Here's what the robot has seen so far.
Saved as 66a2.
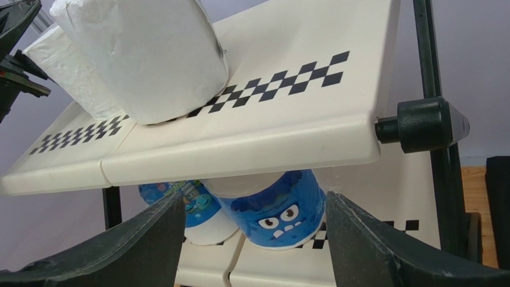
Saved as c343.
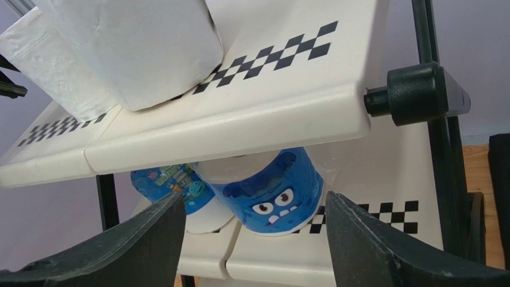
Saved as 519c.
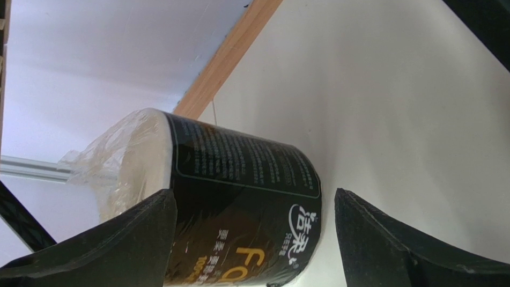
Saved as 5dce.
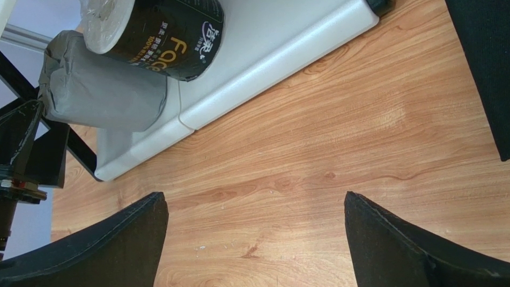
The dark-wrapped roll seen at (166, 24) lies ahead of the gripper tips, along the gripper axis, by 21 centimeters.
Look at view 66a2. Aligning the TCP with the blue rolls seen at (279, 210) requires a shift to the right.
